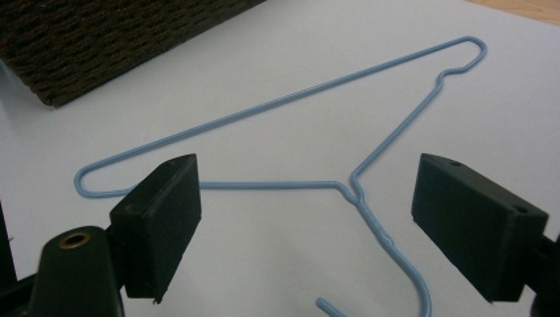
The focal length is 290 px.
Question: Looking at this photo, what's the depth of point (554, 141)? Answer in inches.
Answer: 8.1

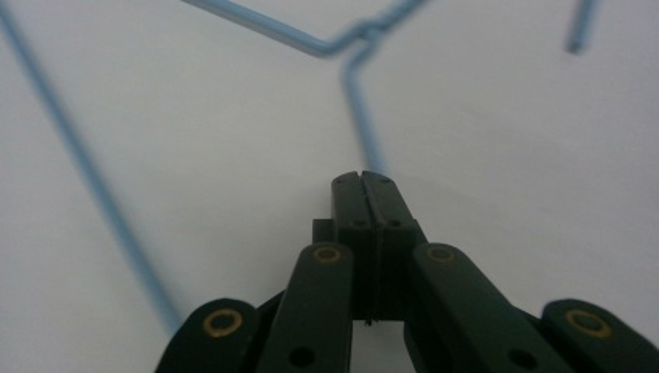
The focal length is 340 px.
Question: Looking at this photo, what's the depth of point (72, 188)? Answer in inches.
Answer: 5.1

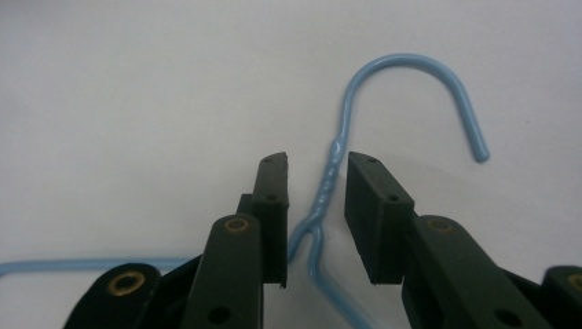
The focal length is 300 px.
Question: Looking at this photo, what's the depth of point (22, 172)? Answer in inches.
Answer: 5.7

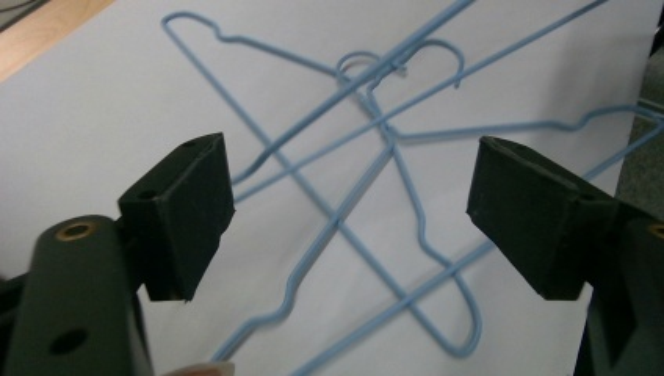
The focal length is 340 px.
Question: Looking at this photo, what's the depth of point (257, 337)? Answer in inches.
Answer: 8.1

